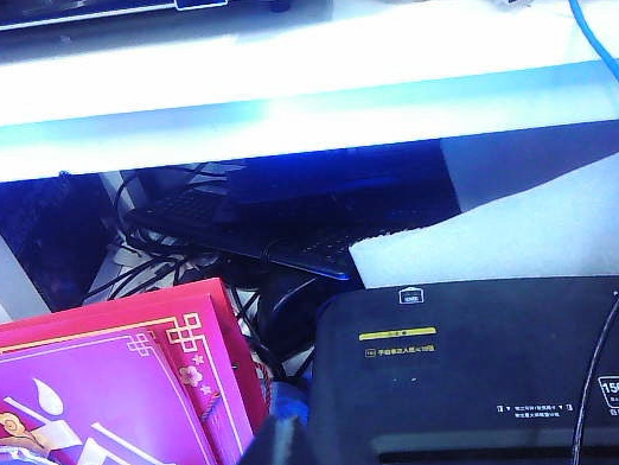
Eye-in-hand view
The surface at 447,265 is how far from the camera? Roughly 50.8 centimetres.
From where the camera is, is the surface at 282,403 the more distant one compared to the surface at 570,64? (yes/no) Yes.
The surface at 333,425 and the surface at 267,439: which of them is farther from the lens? The surface at 333,425.
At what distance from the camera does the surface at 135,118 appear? Roughly 43.0 centimetres.
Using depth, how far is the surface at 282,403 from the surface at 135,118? Roughly 32.1 centimetres.
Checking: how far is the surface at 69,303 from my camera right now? Roughly 78.6 centimetres.
